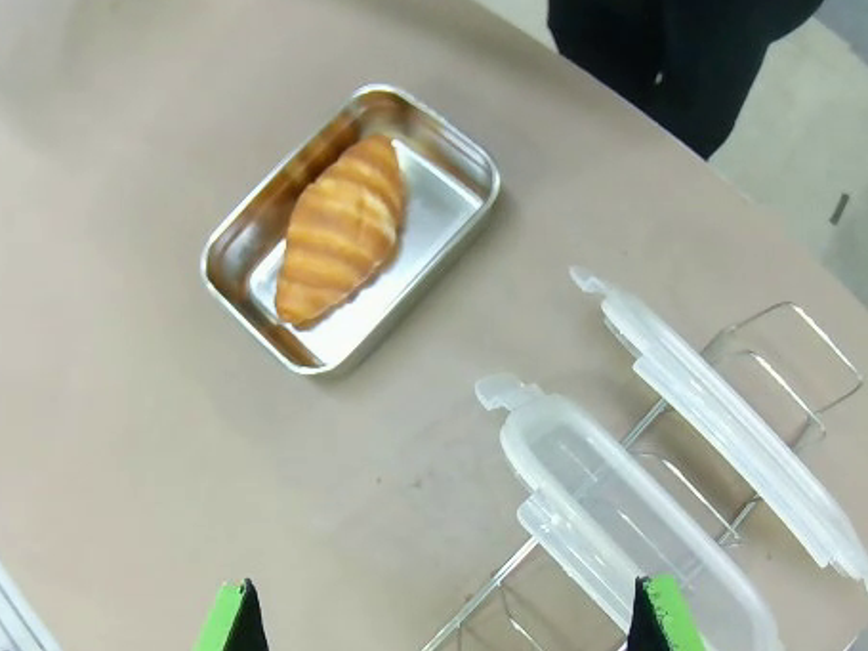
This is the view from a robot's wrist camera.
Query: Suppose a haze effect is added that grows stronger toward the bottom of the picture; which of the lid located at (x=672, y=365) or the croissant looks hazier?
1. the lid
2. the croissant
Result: 1
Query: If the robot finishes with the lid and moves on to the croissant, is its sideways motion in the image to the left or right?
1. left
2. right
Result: 1
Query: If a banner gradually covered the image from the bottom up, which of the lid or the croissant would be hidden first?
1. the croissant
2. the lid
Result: 2
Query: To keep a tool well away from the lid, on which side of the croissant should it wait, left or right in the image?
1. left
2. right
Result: 1
